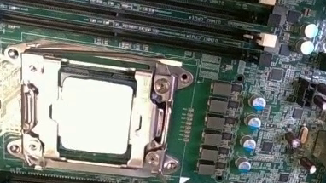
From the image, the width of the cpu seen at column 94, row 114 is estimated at 4.3 centimetres.
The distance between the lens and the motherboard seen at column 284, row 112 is 20.8 centimetres.
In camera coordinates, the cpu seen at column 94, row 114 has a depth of 18.8 centimetres.
